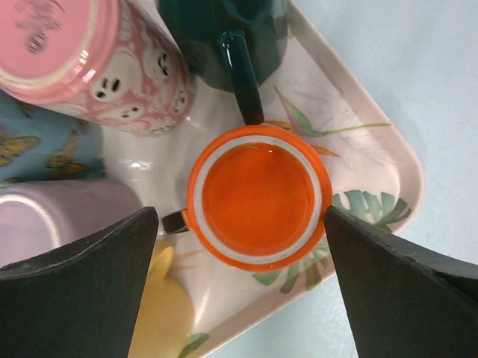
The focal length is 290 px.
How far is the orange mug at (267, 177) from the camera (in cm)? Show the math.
True size ≈ 7.9 cm
Edge pixels: (225, 261), (291, 132)
Size in pixels = √((291 - 225)² + (261 - 132)²) = 145 px
Distance from the camera = focal length · true size / size in pixels = 290 · 7.9 / 145 = 15.8 cm
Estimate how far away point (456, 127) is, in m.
0.22
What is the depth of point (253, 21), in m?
0.16
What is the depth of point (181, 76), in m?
0.22
